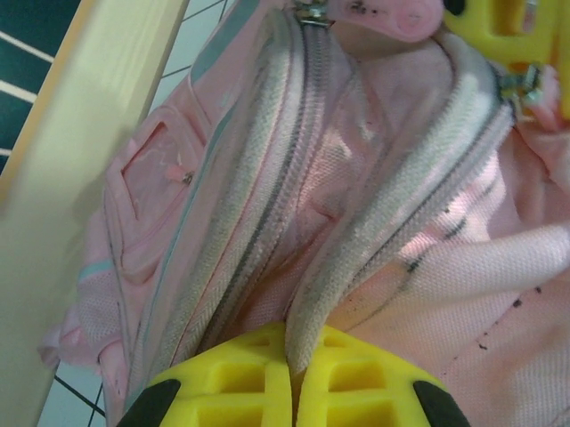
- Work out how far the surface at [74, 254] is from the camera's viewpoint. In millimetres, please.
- Approx. 442 millimetres
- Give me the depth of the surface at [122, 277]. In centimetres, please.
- Approx. 28 centimetres
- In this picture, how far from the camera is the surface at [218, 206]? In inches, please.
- Approx. 3 inches
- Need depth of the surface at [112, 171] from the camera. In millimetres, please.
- Approx. 357 millimetres
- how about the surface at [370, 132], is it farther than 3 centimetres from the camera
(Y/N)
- Y
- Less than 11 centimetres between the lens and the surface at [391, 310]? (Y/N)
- Y
